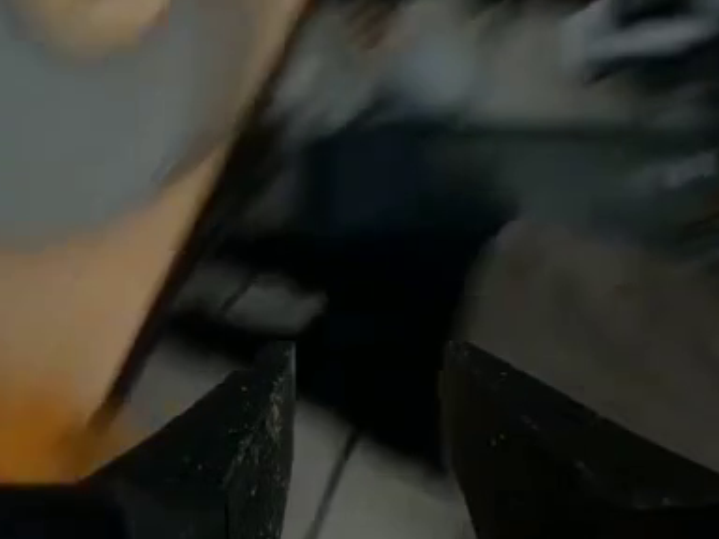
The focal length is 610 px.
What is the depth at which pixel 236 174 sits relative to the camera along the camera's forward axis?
524mm

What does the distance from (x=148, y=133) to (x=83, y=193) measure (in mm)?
68

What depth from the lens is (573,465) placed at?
0.216 ft

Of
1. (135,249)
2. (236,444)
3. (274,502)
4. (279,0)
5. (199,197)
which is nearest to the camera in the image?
(236,444)

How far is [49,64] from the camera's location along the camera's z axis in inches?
14.00

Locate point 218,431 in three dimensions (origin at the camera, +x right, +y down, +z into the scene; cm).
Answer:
(-1.6, 1.9, 7.0)

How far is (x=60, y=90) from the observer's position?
365 millimetres

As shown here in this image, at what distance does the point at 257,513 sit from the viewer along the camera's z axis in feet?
0.24

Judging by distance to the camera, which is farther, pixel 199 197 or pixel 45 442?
pixel 199 197

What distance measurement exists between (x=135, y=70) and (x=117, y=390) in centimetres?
23.1

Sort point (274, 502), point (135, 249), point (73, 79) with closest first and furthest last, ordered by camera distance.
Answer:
1. point (274, 502)
2. point (73, 79)
3. point (135, 249)

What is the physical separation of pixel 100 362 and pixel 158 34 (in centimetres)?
23.7

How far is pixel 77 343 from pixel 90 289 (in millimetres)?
38

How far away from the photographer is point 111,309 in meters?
0.42

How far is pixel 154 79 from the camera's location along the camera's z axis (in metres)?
0.42

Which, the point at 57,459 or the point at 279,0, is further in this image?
the point at 279,0

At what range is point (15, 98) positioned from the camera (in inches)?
13.45

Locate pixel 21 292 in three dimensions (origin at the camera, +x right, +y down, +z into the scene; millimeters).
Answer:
(-212, 15, 366)

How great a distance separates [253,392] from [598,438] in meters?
0.04

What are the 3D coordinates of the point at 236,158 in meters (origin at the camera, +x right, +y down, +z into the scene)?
(-0.107, -0.097, 0.521)

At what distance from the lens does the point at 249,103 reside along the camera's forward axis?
0.53m

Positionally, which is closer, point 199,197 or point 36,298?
point 36,298
